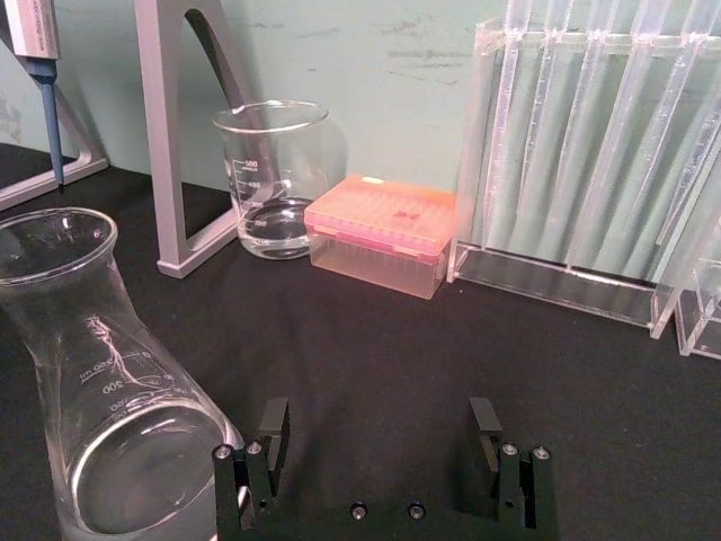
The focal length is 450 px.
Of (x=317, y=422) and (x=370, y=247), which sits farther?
(x=370, y=247)

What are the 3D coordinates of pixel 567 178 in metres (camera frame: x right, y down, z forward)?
(0.165, -0.072, 0.347)

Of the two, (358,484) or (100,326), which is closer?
(100,326)

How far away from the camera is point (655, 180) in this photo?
0.321m

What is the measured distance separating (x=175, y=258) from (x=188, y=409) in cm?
21.7

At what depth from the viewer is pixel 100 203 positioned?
501mm

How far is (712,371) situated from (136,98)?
1.976 feet

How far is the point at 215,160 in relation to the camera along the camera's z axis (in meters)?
0.508

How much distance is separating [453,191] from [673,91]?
170 millimetres

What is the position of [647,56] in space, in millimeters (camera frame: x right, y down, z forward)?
(183, -135, 278)

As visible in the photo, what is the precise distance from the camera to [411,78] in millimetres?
363

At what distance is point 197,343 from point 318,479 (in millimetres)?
137

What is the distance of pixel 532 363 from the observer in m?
0.289

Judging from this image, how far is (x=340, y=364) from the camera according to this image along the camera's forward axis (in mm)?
292

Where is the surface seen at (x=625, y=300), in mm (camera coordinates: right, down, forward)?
(207, 23, 339)

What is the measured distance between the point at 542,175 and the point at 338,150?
186mm

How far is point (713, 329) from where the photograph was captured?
11.73 inches

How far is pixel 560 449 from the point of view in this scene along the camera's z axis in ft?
0.777

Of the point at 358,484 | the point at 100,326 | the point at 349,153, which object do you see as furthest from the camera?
the point at 349,153

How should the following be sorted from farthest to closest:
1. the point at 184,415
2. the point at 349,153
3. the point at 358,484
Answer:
the point at 349,153 → the point at 358,484 → the point at 184,415

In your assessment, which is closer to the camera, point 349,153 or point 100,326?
point 100,326

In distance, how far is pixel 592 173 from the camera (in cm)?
33.7

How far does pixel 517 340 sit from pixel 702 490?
123 mm
